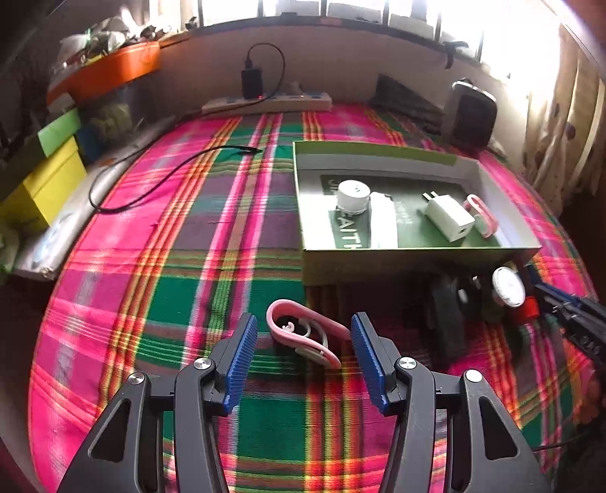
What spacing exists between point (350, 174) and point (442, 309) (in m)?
0.172

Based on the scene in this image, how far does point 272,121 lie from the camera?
35.0 cm

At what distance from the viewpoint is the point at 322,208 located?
0.661 feet

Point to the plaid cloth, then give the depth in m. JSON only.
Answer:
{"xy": [152, 284], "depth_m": 0.153}

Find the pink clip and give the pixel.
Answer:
(303, 333)

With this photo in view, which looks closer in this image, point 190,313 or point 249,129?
point 190,313

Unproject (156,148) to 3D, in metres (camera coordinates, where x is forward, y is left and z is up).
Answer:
(0.304, 0.244, 0.182)

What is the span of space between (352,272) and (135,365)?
15.8cm

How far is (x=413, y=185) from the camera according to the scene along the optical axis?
0.231m

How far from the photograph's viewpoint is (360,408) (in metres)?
0.107

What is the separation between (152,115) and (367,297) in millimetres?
604

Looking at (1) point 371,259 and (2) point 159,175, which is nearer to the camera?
(1) point 371,259

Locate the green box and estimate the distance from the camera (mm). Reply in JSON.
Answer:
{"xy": [416, 257], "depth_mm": 133}

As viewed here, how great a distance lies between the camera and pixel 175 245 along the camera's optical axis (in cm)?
17.6

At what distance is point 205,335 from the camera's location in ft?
0.435

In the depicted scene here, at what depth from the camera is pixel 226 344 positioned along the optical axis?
0.286ft

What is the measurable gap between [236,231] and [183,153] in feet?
0.653

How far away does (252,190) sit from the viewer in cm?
22.0

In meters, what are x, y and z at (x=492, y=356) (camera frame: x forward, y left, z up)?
(0.118, -0.140, -0.072)

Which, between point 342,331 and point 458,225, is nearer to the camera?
point 342,331
